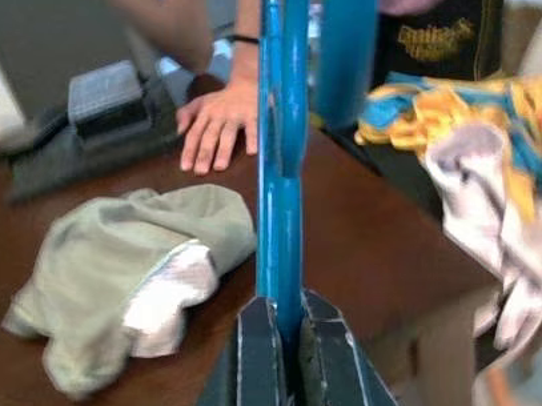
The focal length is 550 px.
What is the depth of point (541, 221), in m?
0.513
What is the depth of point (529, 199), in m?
0.518
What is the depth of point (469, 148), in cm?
54.1
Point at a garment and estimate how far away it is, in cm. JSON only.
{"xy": [127, 261], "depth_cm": 34.1}
